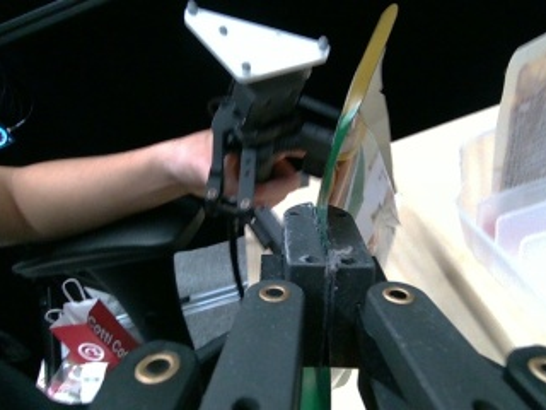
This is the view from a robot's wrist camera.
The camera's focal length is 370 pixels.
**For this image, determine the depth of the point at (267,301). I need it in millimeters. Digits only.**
68

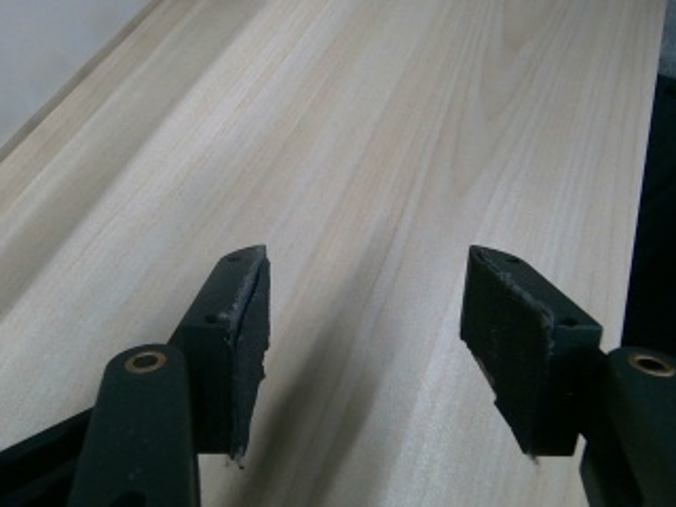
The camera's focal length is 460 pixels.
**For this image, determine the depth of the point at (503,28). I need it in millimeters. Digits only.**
204

